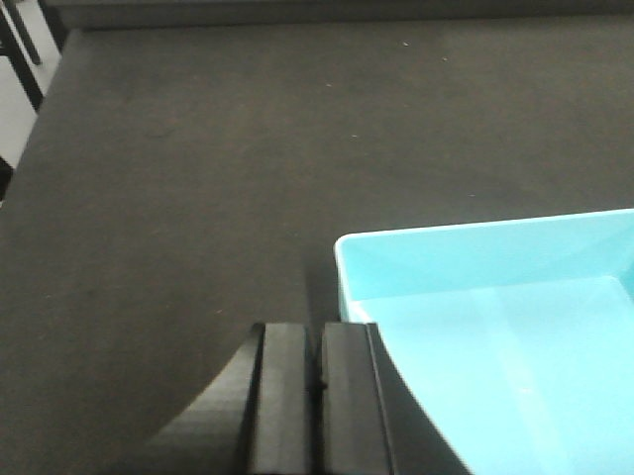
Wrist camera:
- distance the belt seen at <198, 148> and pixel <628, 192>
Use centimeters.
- 55.5 cm
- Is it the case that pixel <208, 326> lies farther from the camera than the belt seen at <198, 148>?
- no
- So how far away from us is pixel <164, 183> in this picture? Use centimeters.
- 61.5 cm
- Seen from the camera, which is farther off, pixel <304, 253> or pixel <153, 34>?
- pixel <153, 34>
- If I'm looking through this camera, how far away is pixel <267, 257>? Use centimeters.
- 54.1 cm
